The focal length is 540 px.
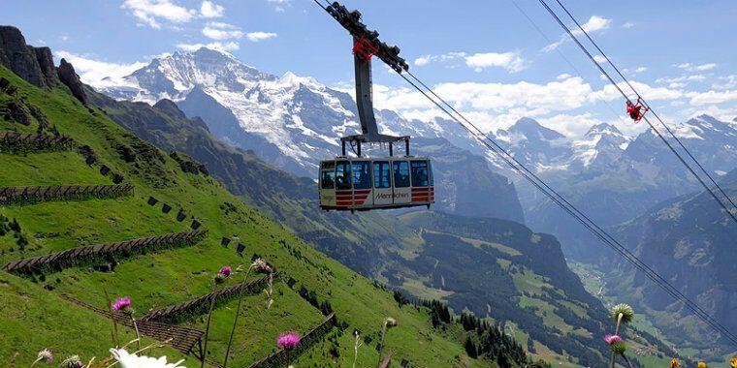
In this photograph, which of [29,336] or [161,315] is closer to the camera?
[29,336]

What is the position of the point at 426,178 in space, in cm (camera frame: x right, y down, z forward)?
(412, -38, 3884)

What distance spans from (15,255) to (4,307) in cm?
3367

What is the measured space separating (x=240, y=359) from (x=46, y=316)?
32409 mm

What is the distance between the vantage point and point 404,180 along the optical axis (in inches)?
1491

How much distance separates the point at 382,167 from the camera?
3716 centimetres

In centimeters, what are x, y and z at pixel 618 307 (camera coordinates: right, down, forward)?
(423, 209, 920)

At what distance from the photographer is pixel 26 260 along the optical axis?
2461 inches

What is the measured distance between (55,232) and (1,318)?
157 feet

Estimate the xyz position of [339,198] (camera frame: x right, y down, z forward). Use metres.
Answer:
(-1.89, 0.93, 35.91)

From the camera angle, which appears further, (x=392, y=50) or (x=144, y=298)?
(x=144, y=298)

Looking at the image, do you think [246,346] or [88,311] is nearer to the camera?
[88,311]

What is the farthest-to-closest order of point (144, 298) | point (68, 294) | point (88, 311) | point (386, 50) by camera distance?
point (144, 298)
point (68, 294)
point (88, 311)
point (386, 50)

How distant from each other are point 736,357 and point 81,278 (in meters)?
74.4

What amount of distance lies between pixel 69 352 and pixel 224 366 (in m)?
38.1

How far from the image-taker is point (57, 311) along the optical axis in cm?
4297

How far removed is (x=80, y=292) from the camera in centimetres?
6328

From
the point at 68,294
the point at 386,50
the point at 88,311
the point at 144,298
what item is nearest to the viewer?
the point at 386,50

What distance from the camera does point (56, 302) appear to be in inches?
1772

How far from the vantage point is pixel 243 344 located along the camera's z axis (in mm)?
74438

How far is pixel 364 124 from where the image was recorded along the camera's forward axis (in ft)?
120

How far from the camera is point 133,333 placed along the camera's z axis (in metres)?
46.9

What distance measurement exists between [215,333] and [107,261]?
66.1 feet
